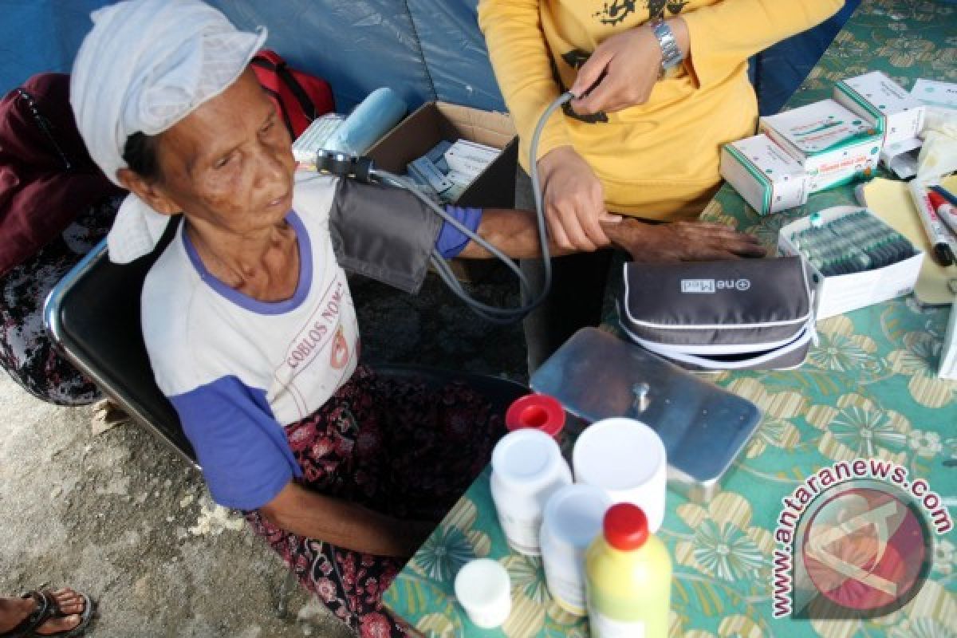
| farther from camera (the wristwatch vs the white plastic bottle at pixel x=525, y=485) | wristwatch |
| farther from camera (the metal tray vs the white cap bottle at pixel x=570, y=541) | metal tray |
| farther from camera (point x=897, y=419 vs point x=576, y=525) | point x=897, y=419 |
